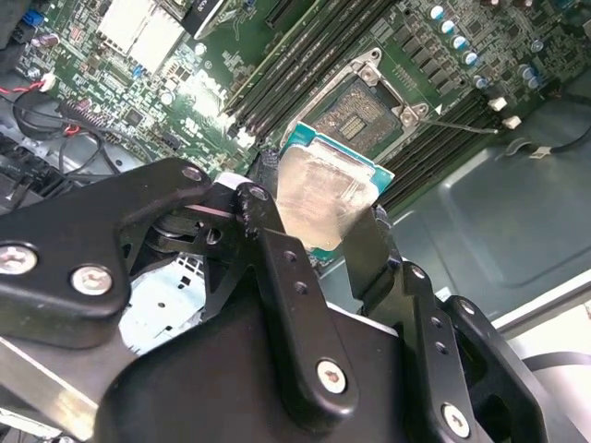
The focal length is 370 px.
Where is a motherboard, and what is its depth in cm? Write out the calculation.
Pixel: (214, 96)
Edge pixels: (69, 103), (539, 103)
Apparent span = 539 - 69 = 470 px
Real span ≈ 36.1 cm
Depth = focal length * real span / apparent span = 370 * 36.1 / 470 = 28.4 cm
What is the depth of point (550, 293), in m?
0.18
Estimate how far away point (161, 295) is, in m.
0.28
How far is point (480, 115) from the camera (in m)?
0.28
